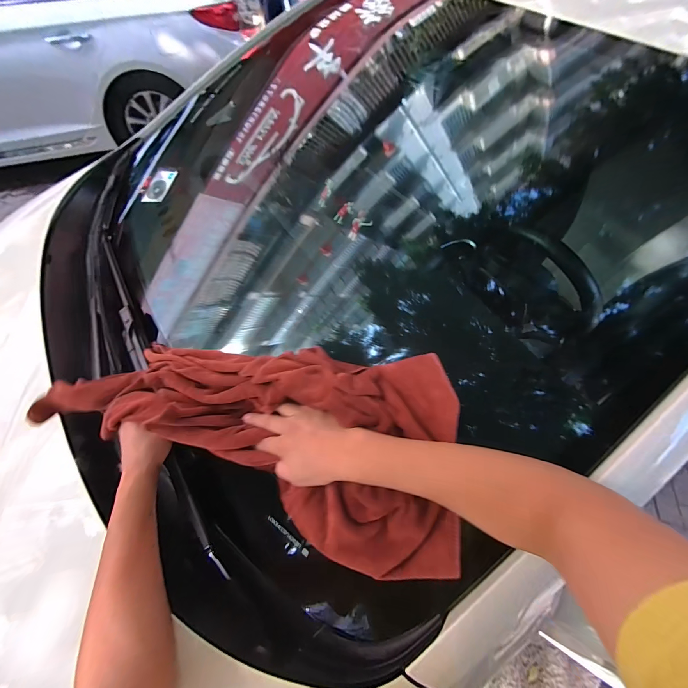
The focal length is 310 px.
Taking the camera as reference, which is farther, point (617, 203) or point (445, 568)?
point (617, 203)

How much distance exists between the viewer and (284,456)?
0.402 metres

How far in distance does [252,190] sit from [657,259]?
204.2cm

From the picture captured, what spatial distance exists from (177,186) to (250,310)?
996 mm

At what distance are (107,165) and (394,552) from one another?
1365 mm

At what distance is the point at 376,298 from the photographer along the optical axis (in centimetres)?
278.0

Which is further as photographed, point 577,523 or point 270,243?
point 270,243

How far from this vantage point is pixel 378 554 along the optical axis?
1.231ft

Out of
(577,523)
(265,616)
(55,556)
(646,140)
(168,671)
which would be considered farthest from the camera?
(646,140)

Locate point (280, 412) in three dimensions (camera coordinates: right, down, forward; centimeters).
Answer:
(-9.0, 9.6, 43.3)

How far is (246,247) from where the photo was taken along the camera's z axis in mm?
2145

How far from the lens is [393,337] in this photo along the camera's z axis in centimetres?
282.8

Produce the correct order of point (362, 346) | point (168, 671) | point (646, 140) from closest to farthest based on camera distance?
point (168, 671), point (646, 140), point (362, 346)

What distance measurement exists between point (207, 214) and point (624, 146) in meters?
2.256

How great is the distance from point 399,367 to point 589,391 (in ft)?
5.443

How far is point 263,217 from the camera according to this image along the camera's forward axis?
2.080m

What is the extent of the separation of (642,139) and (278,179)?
198.3 centimetres

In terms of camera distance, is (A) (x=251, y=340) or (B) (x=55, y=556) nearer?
(B) (x=55, y=556)

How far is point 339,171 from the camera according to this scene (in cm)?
260.5

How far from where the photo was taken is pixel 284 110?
2.202 meters

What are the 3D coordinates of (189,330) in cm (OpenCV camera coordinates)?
(-111.1, -9.4, 219.6)

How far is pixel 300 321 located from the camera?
2.878 m

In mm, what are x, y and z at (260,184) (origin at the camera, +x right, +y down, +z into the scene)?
(-548, -1046, 2002)
